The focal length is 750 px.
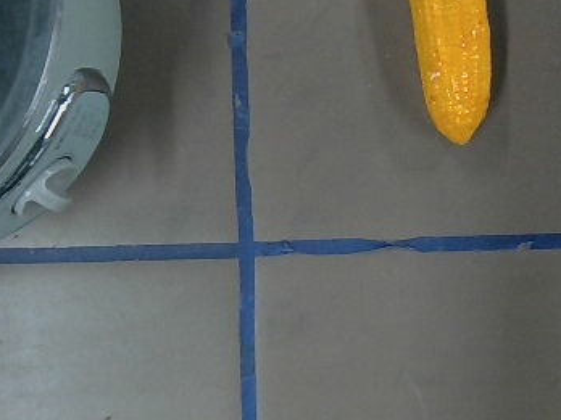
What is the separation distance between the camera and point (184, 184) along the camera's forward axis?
47.0 centimetres

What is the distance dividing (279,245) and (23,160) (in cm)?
17.6

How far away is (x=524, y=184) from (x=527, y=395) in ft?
0.45

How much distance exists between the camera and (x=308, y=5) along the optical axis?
1.521ft

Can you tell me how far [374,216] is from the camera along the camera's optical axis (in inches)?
18.59

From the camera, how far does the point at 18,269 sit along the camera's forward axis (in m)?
0.47

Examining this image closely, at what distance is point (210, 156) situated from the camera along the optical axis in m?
0.47

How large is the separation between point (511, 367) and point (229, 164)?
0.22m

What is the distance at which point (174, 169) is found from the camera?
18.49 inches

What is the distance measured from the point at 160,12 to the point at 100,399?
0.818 ft

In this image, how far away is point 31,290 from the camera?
1.557ft

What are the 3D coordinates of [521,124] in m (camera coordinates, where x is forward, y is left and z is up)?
(0.469, -0.150, 0.053)

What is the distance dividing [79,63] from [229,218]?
145 millimetres

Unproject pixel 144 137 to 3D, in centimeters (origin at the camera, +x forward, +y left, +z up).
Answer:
(46.8, 8.5, 4.5)

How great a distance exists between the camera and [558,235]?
1.552ft

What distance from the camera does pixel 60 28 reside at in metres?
0.34

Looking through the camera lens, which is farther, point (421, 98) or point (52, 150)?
point (421, 98)

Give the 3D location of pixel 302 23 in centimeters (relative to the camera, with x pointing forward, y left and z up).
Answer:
(46.4, -1.3, 11.4)

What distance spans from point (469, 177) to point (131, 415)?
26.7cm
